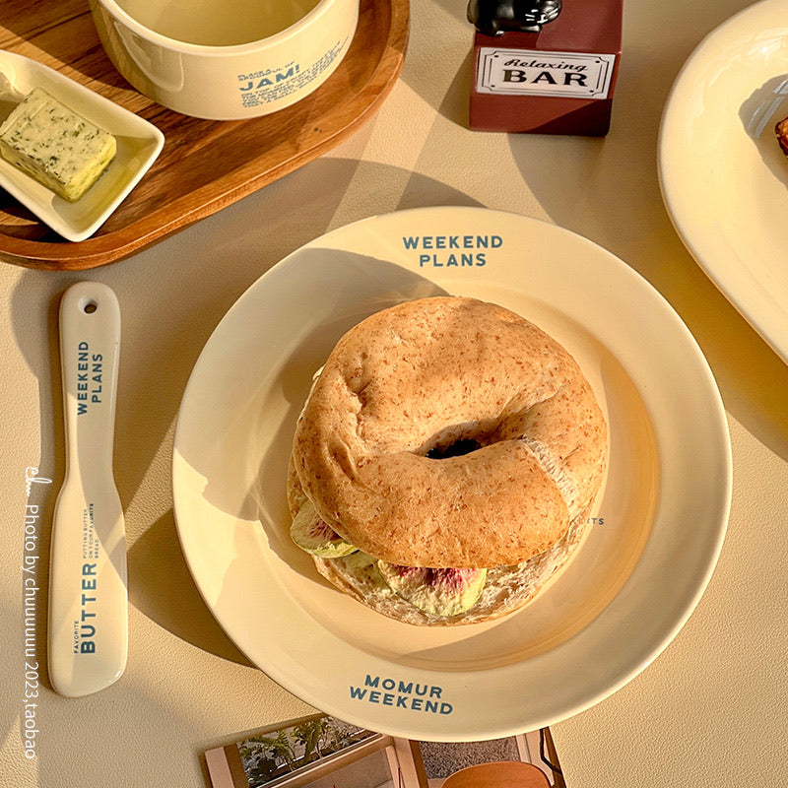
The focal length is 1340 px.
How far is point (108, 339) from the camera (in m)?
0.545
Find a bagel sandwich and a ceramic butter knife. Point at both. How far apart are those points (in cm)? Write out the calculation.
Bagel sandwich: pixel (446, 462), depth ≈ 48.3 cm
Ceramic butter knife: pixel (87, 503), depth ≈ 52.7 cm
Offset in the image plane ≈ 14.0 cm
Depth offset = 52.7 − 48.3 = 4.4 cm
Total distance = √(offset in the image plane² + depth offset²) = √(14.0² + 4.4²) = 14.7 cm
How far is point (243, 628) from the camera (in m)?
0.494
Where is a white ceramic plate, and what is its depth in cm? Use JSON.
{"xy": [611, 558], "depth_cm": 51.9}
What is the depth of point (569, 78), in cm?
53.6
